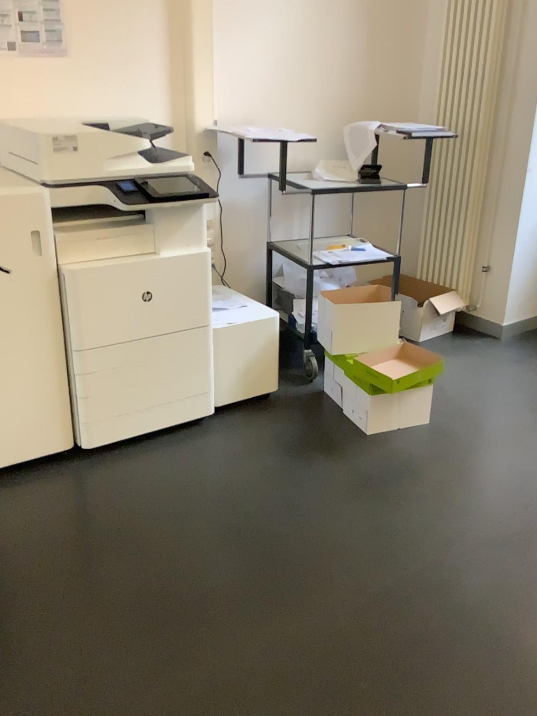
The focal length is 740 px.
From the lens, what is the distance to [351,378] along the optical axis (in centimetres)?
310

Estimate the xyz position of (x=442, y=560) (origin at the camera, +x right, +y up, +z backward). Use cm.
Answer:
(55, -63, -230)

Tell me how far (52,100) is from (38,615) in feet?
6.83

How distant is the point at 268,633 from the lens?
201 centimetres

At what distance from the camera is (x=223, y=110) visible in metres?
3.58

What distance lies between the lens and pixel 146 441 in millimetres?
2978

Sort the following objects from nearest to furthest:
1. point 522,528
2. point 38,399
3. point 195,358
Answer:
point 522,528 → point 38,399 → point 195,358

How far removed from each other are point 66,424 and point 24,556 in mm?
605

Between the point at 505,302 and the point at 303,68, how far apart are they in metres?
1.65

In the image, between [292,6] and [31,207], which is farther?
[292,6]

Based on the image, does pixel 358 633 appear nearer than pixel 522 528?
Yes

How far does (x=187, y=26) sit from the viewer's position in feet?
10.7

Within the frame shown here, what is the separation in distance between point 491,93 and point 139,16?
1.80m

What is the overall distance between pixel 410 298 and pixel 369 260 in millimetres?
789

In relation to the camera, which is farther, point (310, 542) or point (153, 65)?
point (153, 65)

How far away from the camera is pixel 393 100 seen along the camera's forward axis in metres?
4.19

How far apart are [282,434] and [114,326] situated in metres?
0.84

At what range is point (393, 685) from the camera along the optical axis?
1.84 meters

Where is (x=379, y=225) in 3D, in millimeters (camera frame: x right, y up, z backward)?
(690, 821, -4554)

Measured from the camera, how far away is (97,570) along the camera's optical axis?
2.24 metres

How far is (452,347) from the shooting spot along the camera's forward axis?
3.98 metres

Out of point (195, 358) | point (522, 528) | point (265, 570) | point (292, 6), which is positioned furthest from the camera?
point (292, 6)

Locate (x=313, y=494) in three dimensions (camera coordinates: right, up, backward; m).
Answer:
(0.16, -0.49, -2.66)
